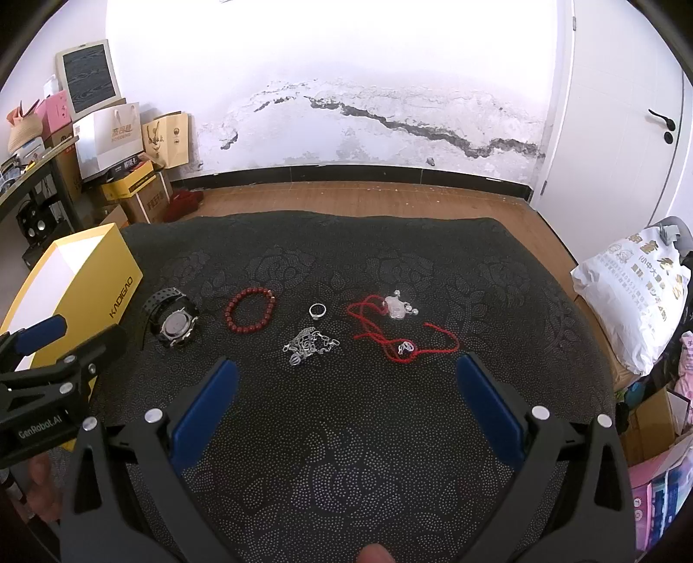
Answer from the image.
Prompt: How far does the spot at pixel column 459, row 350 lie from the point of view of this shot in millimeters? Leave out the unit.
Response: 264

Prompt: What's the distance to the spot at pixel column 271, row 75 from the camera position in millimeters? Leave out the unit.
Response: 1069

Prompt: Which of the spot at pixel column 556, row 314 or the spot at pixel column 270, row 152 is the shorter distance from the camera?
Response: spot at pixel column 556, row 314

Prompt: Which is the more distant of the spot at pixel column 400, row 370 and the spot at pixel column 253, row 259?
Response: spot at pixel column 253, row 259

Prompt: how far the spot at pixel column 400, row 370 from the spot at pixel column 270, row 152
Report lengths in millimeters. Leave out the unit.
Response: 1545

Prompt: How far is the spot at pixel column 548, row 320 away from the spot at pixel column 459, row 350 in millimeters? Leave out the unit.
Response: 156

Prompt: What's the spatial distance between the spot at pixel column 556, row 314 and the spot at pixel column 271, row 75 in millimeters? Leave out the unit.
Response: 1582

